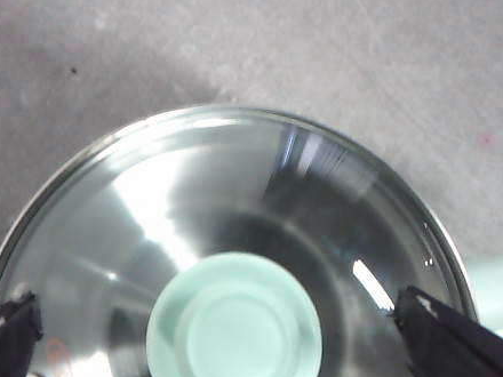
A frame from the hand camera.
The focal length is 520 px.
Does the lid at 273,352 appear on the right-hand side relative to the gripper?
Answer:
yes
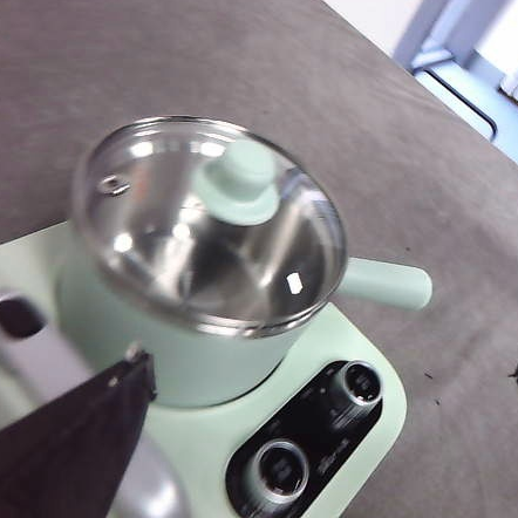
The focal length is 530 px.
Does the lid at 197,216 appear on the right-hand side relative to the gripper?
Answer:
no
